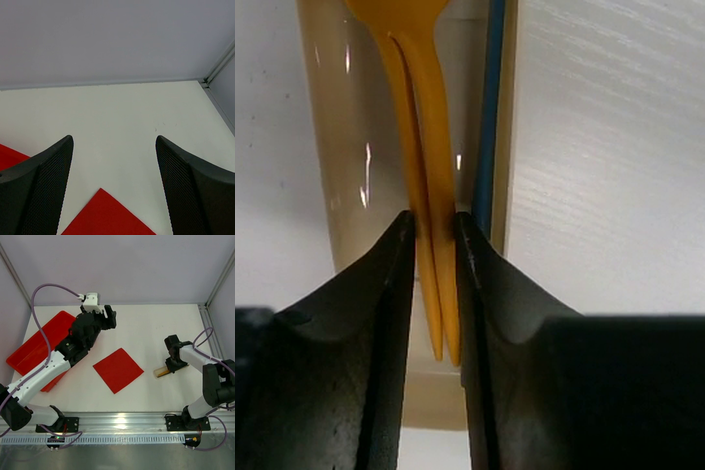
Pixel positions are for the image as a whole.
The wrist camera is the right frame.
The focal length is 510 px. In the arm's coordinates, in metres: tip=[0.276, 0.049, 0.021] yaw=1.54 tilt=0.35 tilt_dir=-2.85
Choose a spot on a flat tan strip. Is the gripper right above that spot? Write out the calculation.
Flat tan strip: pixel (317, 115)
Going straight down, the gripper lands at: (433, 226)
Gap right in the image ≈ -0.034 m
Gap up in the image ≈ 0.030 m
Image right, in the arm's axes = (cos(yaw), sin(yaw)) = (cos(1.54), sin(1.54)) = (0.031, 1.000)
Image up, in the arm's axes = (-sin(yaw), cos(yaw)) = (-1.000, 0.031)
Move = gap right × image right + gap up × image up = -0.034 × (0.031, 1.000) + 0.030 × (-1.000, 0.031) = (-0.031, -0.033) m
Goal = tip + move = (0.276, 0.049) + (-0.031, -0.033) = (0.245, 0.016) m
Length of the move = √((-0.031)² + (-0.033)²) = 0.045 m
Lined up (within 0.02 m)? 0.045 ≥ 0.02, so no
